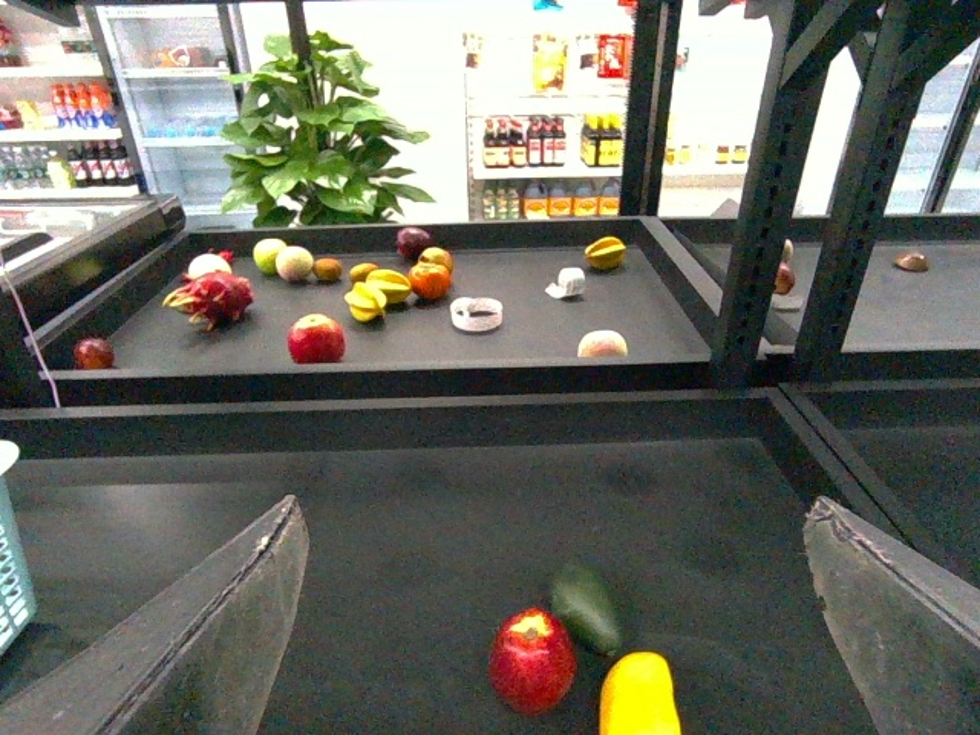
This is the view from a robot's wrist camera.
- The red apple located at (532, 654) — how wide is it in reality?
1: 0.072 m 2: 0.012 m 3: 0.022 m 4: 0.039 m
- 1: 0.072 m
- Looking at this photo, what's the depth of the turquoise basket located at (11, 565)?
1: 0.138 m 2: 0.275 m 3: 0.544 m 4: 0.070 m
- 3: 0.544 m
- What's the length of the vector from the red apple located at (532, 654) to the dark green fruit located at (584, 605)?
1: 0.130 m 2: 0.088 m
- 2: 0.088 m
